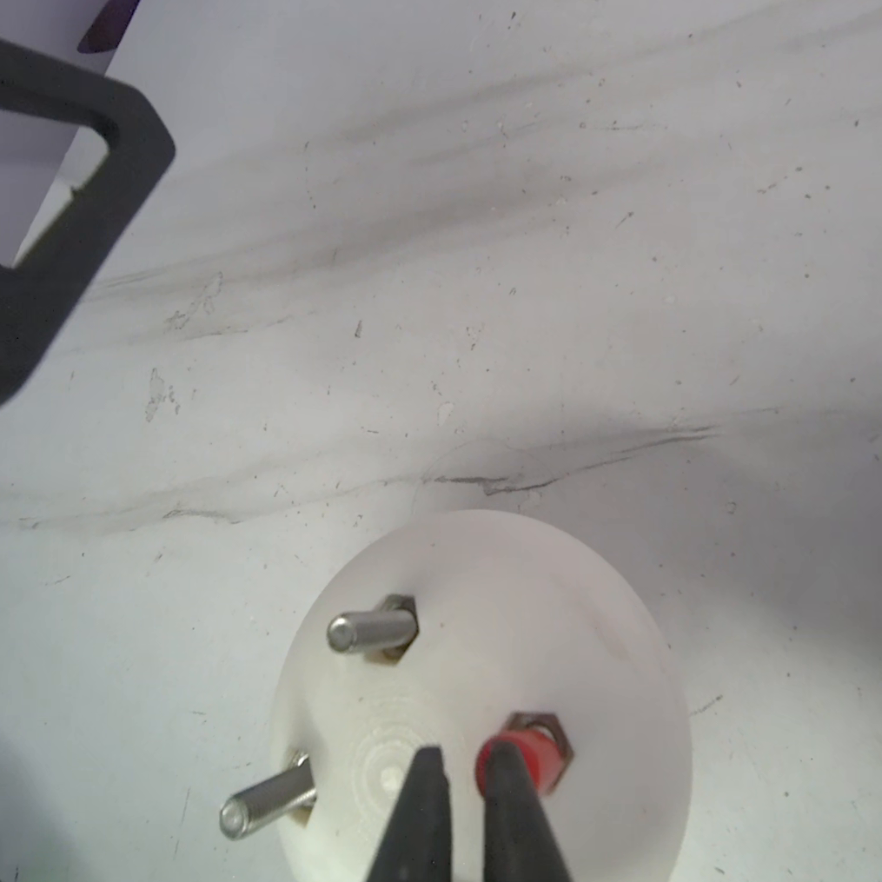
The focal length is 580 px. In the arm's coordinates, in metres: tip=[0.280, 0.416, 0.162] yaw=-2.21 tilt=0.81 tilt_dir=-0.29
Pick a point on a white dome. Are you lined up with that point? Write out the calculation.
White dome: pixel (535, 619)
Spot straight below the gripper: (585, 694)
Error right in the picture ~ 0.005 m, after correcting for the viewing angle (in raw pixels, the point is left of the landing spot)
Error up in the picture ~ 0.024 m
Picture right, in the arm's axes = (cos(yaw), sin(yaw)) = (cos(-2.21), sin(-2.21)) = (-0.597, -0.803)
Picture up, in the arm's axes = (-sin(yaw), cos(yaw)) = (0.803, -0.597)
Move = error right * picture right + error up * picture up = 0.005 * (-0.597, -0.803) + 0.024 * (0.803, -0.597) = (0.016, -0.018) m
New position = tip + move = (0.280, 0.416) + (0.016, -0.018) = (0.296, 0.398) m
Length of the move = sqrt(0.016**2 + (-0.018)**2) = 0.024 m
Lined up (within 0.02 m)? 0.024 >= 0.02, so no
